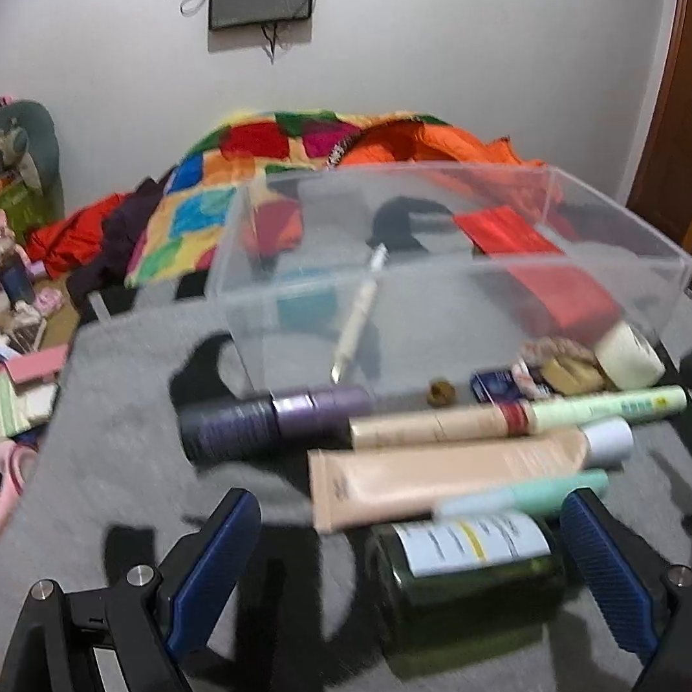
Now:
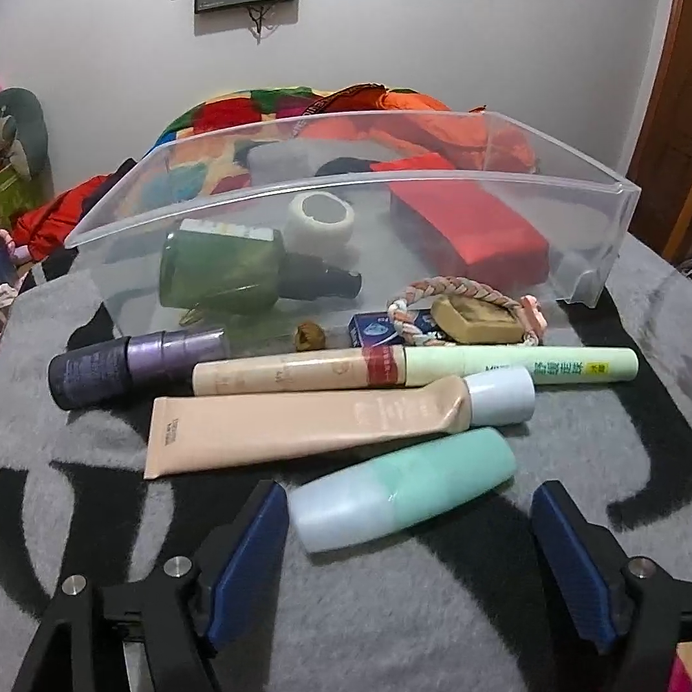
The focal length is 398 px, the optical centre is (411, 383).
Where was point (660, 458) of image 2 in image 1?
out of view
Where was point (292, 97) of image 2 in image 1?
[319, 123]
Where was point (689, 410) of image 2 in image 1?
out of view
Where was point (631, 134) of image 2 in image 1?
[635, 152]
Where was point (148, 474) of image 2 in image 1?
[320, 528]
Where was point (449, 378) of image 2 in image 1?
[570, 430]
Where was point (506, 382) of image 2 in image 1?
[612, 432]
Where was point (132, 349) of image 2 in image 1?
[279, 406]
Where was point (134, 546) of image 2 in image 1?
[322, 596]
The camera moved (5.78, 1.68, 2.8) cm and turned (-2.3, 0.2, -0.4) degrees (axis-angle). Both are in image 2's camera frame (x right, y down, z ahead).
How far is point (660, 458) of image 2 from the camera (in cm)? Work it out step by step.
Same point in image 1: out of view, so can't triangulate
Estimated depth ≈ 13.9 cm
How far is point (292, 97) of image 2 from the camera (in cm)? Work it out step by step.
Same point in image 1: (319, 123)
Lens distortion: too large to triangulate
Estimated depth ≈ 69.3 cm
